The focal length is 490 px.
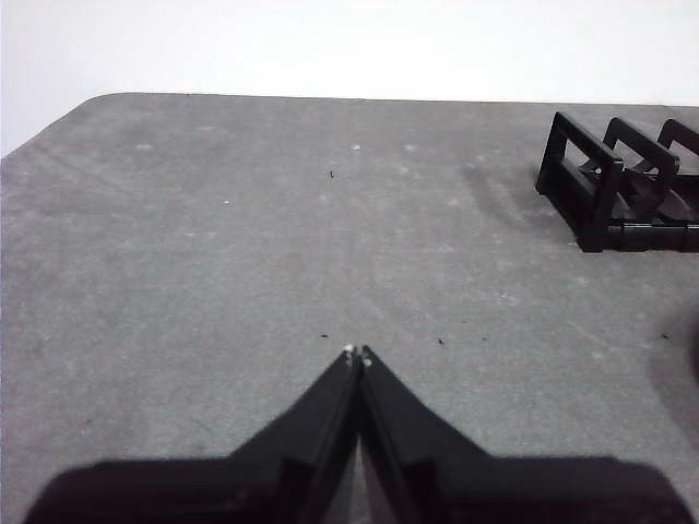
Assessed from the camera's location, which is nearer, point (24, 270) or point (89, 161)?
point (24, 270)

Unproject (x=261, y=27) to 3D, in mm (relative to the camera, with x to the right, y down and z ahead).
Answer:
(-132, -324, 687)

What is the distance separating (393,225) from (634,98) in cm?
56.4

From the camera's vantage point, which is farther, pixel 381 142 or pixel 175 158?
pixel 381 142

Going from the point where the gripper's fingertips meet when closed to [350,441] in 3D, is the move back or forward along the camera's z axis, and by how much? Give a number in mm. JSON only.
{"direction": "back", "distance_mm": 22}

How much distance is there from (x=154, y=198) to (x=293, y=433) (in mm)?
418

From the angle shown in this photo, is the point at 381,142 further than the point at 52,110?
No

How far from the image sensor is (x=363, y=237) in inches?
16.25

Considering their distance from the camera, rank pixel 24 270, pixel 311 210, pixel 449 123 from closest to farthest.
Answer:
1. pixel 24 270
2. pixel 311 210
3. pixel 449 123

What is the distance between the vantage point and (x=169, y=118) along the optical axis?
641mm

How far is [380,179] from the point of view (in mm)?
510

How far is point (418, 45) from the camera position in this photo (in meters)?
0.710

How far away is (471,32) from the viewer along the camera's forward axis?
704mm

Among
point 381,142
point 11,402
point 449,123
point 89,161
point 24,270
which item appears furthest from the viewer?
point 449,123

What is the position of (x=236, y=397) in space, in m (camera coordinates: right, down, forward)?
(-0.066, 0.074, 0.270)

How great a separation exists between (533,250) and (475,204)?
0.085 meters

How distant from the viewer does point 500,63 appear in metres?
0.730

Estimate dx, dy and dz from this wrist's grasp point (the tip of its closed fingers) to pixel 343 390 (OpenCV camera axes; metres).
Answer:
(-0.003, 0.000, -0.029)

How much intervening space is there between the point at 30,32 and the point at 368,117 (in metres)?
0.475

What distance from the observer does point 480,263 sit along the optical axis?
0.388m

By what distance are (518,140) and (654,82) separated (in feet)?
1.019

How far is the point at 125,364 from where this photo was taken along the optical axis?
0.287 metres

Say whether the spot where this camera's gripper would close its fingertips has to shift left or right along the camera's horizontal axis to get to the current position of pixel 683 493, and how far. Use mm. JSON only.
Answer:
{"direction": "right", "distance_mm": 153}

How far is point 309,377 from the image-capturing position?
284mm

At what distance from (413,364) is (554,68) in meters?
0.618

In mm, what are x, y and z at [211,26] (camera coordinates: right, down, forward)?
(-201, -324, 684)

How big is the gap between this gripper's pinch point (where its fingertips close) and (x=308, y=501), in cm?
6.3
